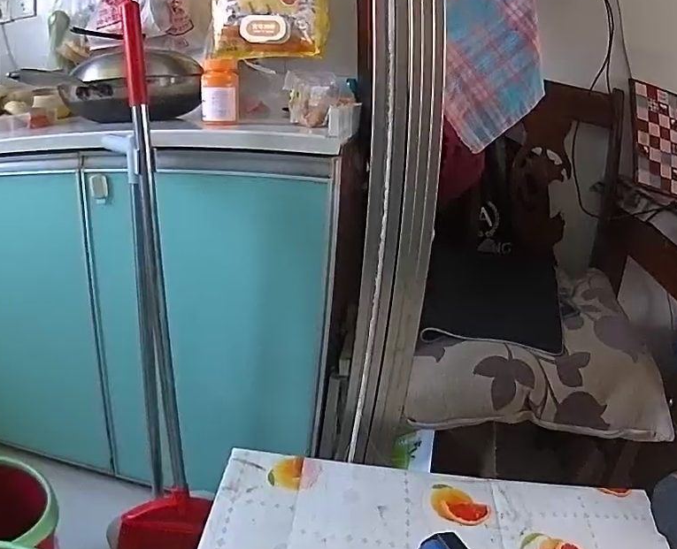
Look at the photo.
The camera is separated from the surface at (85, 481) by 104.7 centimetres.
The camera is separated from the surface at (270, 180) by 79.9 centimetres.
The camera is separated from the surface at (350, 27) by 119.0 centimetres.
The camera is separated from the surface at (45, 108) by 102.1 centimetres.
The camera is separated from the surface at (74, 0) by 121.2 centimetres.
The camera is separated from the surface at (270, 397) by 92.2 centimetres.
